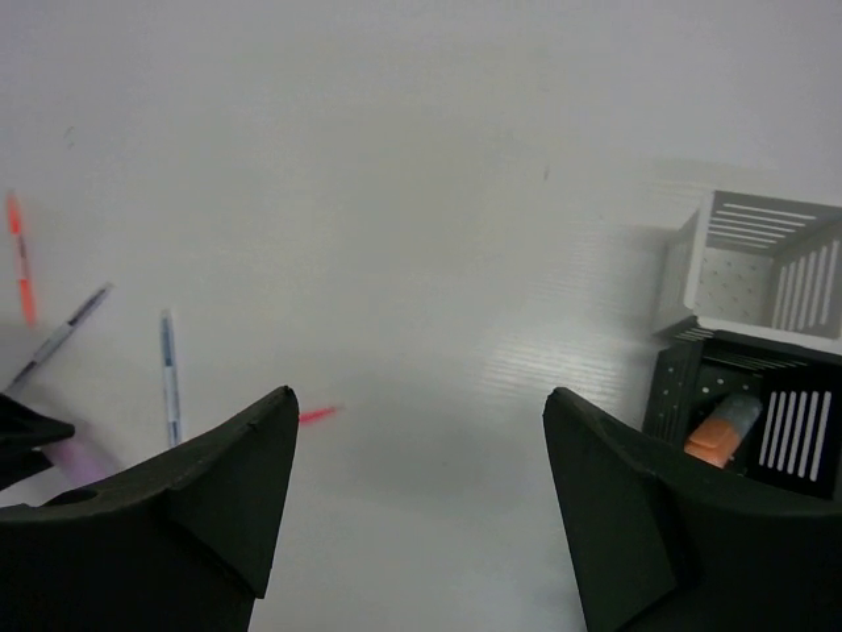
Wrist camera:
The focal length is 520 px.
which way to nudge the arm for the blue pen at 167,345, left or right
Left.

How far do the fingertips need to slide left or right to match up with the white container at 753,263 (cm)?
24.4 centimeters to the right.

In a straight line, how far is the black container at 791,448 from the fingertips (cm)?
28.2 centimeters.

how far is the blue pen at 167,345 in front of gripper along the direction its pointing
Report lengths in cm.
20.9 centimeters.

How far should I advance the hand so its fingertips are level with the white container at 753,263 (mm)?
198 millimeters.

